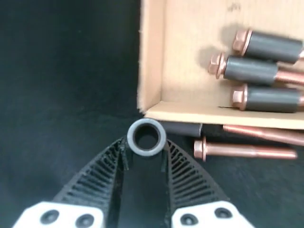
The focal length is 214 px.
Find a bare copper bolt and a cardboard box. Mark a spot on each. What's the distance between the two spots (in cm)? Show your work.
Bare copper bolt: pixel (247, 152), depth ≈ 18.0 cm
Cardboard box: pixel (151, 57), depth ≈ 16.8 cm
Gap across the image ≈ 11.1 cm
Depth gap = 18.0 - 16.8 = 1.2 cm
Straight-line distance = √(gap across the image² + depth gap²) = √(11.1² + 1.2²) = 11.2 cm
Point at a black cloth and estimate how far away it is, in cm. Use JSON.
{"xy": [61, 71], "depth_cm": 22.8}
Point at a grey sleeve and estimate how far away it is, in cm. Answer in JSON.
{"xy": [147, 136], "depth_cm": 12.5}
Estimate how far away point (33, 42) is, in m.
0.232
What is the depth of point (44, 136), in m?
0.248
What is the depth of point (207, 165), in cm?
20.2
